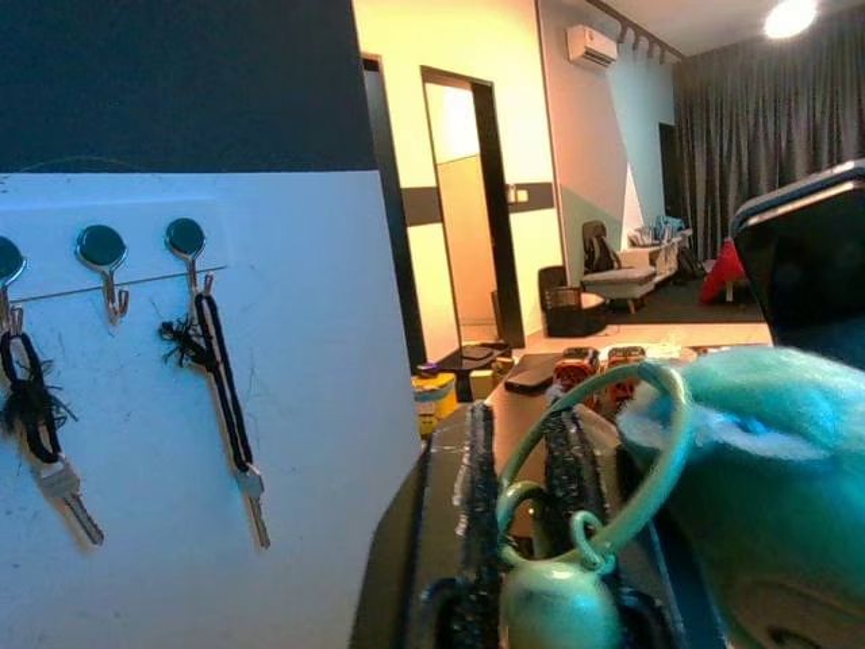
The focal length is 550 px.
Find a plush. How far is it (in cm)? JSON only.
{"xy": [767, 500], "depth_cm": 6.9}
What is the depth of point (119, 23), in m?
0.271
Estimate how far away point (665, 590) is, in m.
0.065
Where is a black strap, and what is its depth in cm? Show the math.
Pixel: (31, 406)
Edge pixels: (30, 340), (36, 456)
Apparent span = √((36 − 30)² + (456 − 340)²) = 116 px
Real span ≈ 4.9 cm
Depth = focal length × real span ÷ apparent span = 550 × 4.9 ÷ 116 = 23.2 cm
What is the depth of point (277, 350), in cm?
33.2
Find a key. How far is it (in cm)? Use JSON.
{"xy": [58, 480], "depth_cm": 23.7}
